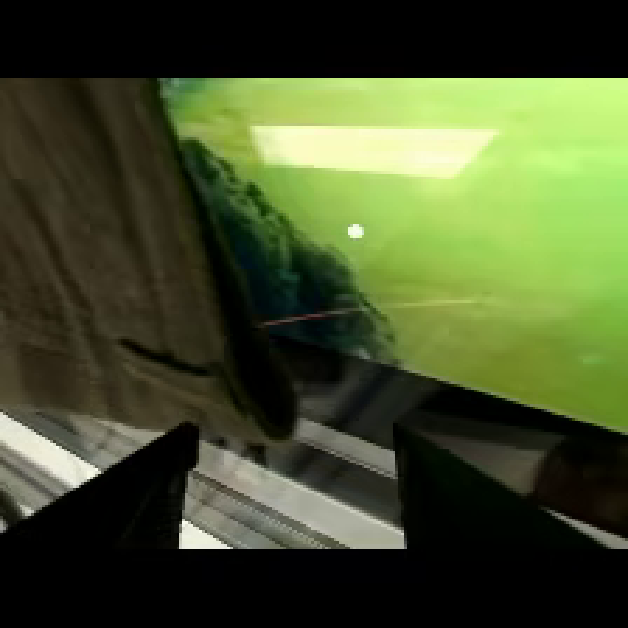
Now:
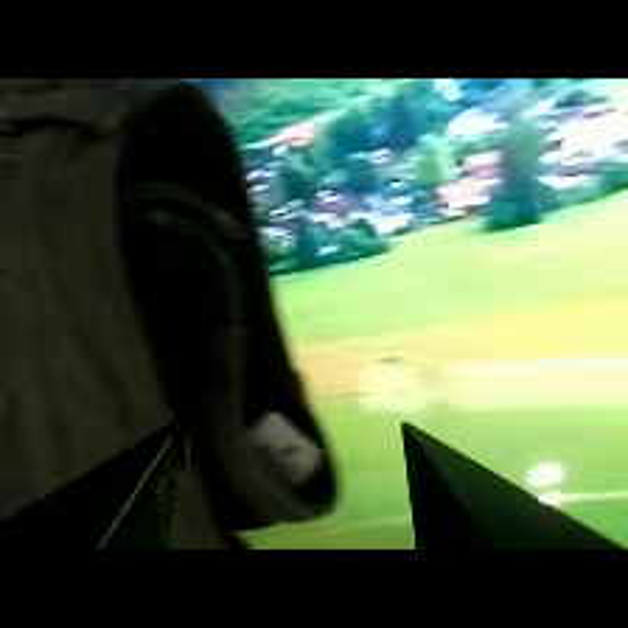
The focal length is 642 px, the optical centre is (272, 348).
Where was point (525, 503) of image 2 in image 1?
on the gripper
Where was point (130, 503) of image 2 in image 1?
on the gripper
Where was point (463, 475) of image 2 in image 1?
on the gripper
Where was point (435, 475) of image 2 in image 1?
on the gripper
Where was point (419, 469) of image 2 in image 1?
on the gripper
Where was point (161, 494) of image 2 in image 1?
on the gripper
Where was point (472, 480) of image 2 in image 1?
on the gripper
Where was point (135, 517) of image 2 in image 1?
on the gripper
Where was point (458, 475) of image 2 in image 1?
on the gripper
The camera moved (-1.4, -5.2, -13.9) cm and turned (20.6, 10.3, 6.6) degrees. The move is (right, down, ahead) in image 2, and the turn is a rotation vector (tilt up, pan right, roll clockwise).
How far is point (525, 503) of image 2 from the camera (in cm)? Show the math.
Same point in image 1: it moves with the camera, so can't triangulate
Estimated depth ≈ 11.9 cm
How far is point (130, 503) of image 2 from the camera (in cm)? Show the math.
Same point in image 1: it moves with the camera, so can't triangulate
Estimated depth ≈ 12.4 cm
